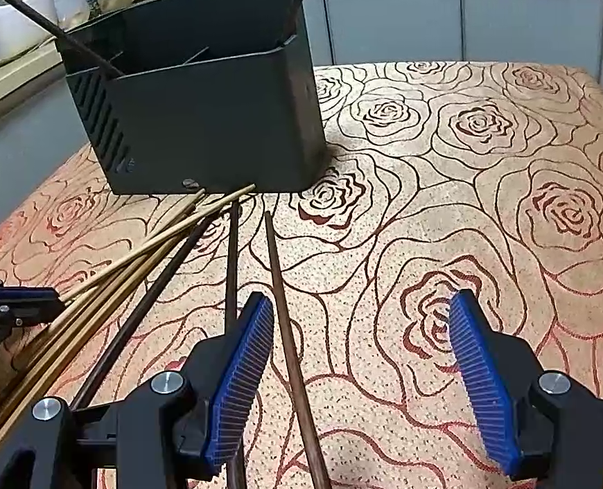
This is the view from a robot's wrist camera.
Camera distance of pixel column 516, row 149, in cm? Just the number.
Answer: 31.9
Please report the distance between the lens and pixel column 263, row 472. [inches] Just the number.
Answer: 6.7
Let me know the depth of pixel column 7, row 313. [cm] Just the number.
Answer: 22.6
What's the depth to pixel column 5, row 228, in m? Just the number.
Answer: 0.393
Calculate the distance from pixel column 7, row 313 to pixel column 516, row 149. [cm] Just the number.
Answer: 40.2
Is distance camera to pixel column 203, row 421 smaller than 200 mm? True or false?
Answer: true
